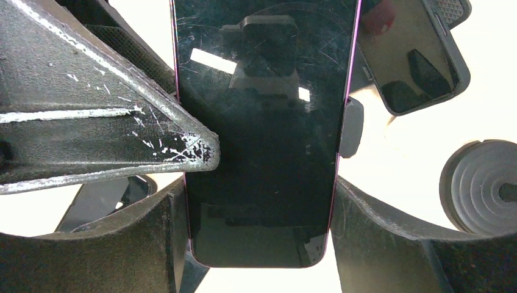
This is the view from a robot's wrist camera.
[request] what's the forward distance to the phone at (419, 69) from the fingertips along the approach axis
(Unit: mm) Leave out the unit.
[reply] 104
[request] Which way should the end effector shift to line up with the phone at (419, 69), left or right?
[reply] right
